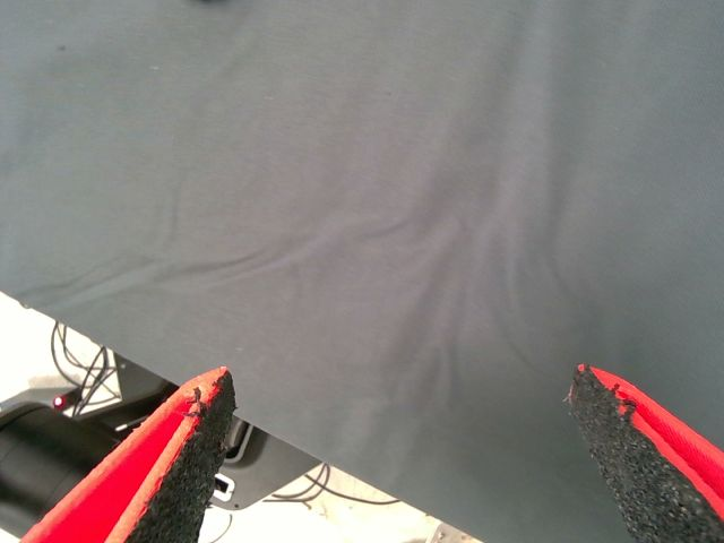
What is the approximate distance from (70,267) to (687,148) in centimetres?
31.8

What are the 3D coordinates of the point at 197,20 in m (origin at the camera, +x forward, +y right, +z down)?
(0.211, -0.082, -0.127)

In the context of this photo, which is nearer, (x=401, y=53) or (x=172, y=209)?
(x=401, y=53)

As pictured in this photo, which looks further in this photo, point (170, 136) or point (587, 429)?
point (170, 136)

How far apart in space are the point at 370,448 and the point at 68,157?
0.758ft

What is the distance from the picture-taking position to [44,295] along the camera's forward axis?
260 millimetres

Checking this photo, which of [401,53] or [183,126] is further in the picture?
[183,126]

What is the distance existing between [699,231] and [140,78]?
0.274 metres

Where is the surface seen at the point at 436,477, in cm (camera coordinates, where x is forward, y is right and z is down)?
(23.0, 3.8, 10.5)

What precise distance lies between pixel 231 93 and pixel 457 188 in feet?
0.394

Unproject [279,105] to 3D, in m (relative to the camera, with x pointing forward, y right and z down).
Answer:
(0.210, -0.041, -0.084)

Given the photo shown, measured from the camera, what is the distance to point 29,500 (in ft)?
1.528

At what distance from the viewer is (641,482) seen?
0.073 meters

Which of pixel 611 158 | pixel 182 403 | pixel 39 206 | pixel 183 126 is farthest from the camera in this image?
pixel 39 206

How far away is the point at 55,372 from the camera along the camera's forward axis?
1.422 meters

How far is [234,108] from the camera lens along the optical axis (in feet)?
0.705

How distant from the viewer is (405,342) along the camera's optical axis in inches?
8.67

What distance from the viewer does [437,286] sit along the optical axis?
212mm

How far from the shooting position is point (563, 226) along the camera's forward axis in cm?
19.5

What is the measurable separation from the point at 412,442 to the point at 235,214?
15.1cm

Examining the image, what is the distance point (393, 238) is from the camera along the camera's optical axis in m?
0.212

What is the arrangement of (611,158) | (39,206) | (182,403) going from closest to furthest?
(182,403) < (611,158) < (39,206)

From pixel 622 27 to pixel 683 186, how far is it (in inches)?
2.76
